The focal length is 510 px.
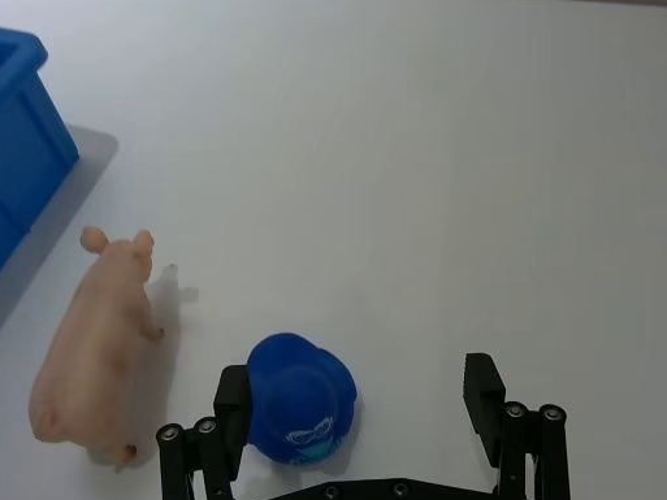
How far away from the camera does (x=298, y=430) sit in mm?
182

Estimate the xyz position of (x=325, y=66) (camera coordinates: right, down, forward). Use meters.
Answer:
(-0.005, -0.127, 0.353)

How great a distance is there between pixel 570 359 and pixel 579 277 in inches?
1.82

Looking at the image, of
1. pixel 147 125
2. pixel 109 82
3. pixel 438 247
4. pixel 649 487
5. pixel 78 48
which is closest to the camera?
pixel 649 487

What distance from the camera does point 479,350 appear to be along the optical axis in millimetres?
228

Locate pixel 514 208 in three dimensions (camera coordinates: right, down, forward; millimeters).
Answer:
(98, -23, 277)

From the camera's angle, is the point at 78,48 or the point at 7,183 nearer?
the point at 7,183

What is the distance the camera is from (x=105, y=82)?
34.7 cm

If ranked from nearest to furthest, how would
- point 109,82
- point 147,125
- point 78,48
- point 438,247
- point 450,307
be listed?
point 450,307 < point 438,247 < point 147,125 < point 109,82 < point 78,48

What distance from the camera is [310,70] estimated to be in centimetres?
35.1

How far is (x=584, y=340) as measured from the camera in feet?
0.753

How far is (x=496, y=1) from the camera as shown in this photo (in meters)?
0.396

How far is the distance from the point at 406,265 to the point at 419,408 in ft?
0.238

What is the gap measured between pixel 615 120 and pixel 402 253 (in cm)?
17.5

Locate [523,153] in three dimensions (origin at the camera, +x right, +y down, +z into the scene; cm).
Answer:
(11.3, -5.7, 30.1)

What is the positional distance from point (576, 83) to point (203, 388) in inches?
11.88

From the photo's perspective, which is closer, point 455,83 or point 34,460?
point 34,460

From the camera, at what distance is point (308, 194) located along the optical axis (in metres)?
0.286

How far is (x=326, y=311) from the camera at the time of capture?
9.51 inches

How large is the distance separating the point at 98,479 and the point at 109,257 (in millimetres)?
87

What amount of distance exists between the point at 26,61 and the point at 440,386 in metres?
0.241

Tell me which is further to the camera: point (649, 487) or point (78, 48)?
point (78, 48)

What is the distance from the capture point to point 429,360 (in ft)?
0.743
